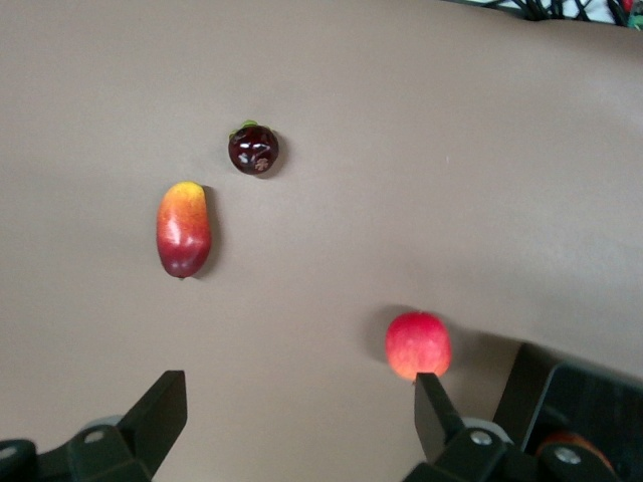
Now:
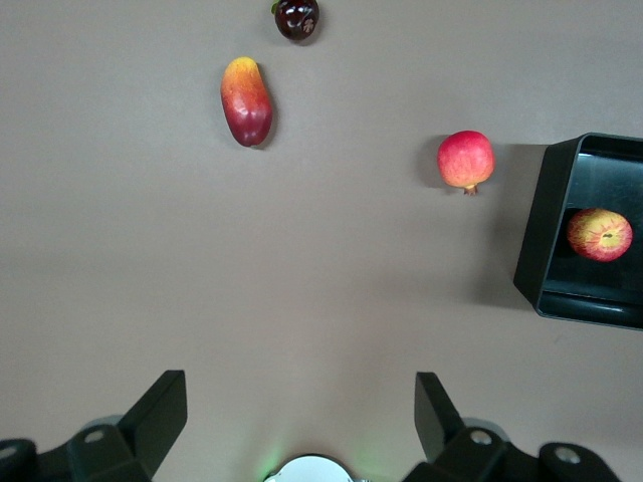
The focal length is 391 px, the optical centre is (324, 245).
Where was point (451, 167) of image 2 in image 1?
[396, 356]
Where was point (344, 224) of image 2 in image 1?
[272, 381]
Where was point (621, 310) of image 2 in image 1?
out of view
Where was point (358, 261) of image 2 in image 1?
[281, 427]
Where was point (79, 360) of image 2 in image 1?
out of view
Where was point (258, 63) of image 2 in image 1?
[208, 190]
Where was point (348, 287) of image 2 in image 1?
[265, 455]
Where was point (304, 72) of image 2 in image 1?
[257, 206]
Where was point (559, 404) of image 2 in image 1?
out of view
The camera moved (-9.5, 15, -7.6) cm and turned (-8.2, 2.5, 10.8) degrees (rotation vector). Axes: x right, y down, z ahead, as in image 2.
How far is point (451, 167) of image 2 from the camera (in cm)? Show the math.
Match in image 1: (396, 356)
Lens distortion: small
With the camera's turn undone = (396, 356) rotated by (8.2, -2.5, -10.8) degrees = (391, 284)
Parallax in y = 284 − 167 = 117 px
Pixels from centre = 284 − 245 = 39 px
Depth = (focal length × move down − pixels from centre × move ahead) / parallax = (391 × 15 − 39 × (-7.6)) / 117 = (5865 − (-296.4)) / 117 = 6161.4 / 117 = 52.7 cm
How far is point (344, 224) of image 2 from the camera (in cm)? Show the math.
Match in image 1: (272, 381)
Lens distortion: small
With the camera's turn undone = (272, 381) rotated by (8.2, -2.5, -10.8) degrees = (277, 330)
Parallax in y = 330 − 224 = 106 px
Pixels from centre = 330 − 245 = 85 px
Depth = (focal length × move down − pixels from centre × move ahead) / parallax = (391 × 15 − 85 × (-7.6)) / 106 = (5865 − (-646)) / 106 = 6511 / 106 = 61.4 cm
